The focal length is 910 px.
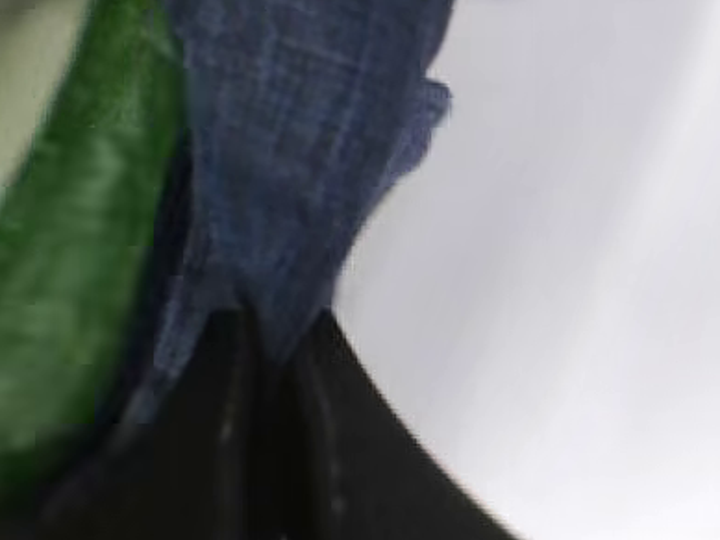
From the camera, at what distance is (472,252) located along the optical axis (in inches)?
8.12

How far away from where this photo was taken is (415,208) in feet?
0.677

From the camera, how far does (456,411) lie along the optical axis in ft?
0.689

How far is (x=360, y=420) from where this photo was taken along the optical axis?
91 millimetres

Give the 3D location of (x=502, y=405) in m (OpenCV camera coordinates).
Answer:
(0.031, 0.030, 0.209)

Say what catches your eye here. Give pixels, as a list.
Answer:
- cucumber (32,311)

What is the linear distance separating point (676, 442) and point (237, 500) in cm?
14.8

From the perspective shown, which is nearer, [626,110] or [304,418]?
[304,418]

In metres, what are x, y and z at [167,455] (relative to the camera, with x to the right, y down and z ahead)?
(-0.018, 0.017, 0.084)

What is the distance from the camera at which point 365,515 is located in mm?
76

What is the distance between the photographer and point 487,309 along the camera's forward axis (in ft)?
0.680

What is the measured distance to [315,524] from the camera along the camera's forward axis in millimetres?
79

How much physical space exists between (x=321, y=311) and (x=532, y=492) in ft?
0.366

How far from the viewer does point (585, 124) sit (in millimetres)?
201

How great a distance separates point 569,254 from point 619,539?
6.2 centimetres

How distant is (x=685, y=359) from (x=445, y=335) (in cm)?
5.0

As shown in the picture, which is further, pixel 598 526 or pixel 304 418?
pixel 598 526

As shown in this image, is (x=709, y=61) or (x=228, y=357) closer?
(x=228, y=357)
